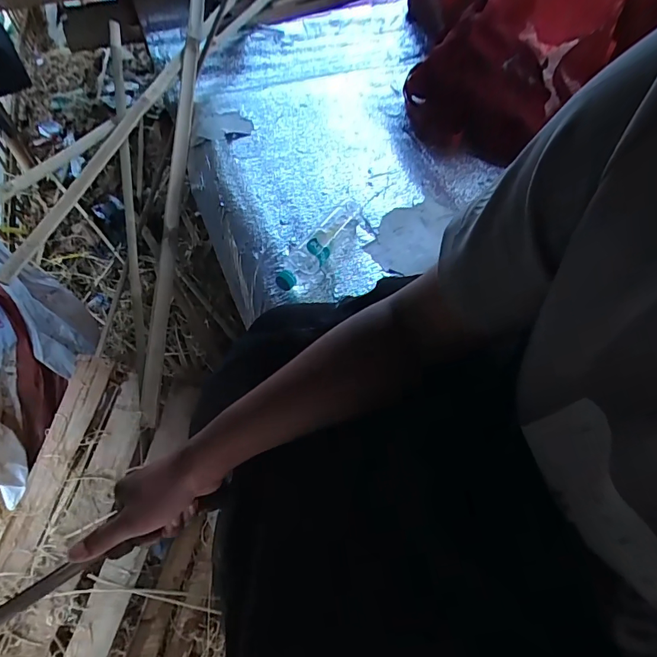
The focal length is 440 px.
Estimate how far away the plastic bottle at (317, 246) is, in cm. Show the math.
Endpoints: (279, 288), (359, 208)
Physical span ~ 20.4 cm
Span in the image = sqrt((359 - 279)**2 + (288 - 208)**2) = 113 px
Distance = focal length * physical span / span in the image = 440 * 20.4 / 113 = 79.4 cm
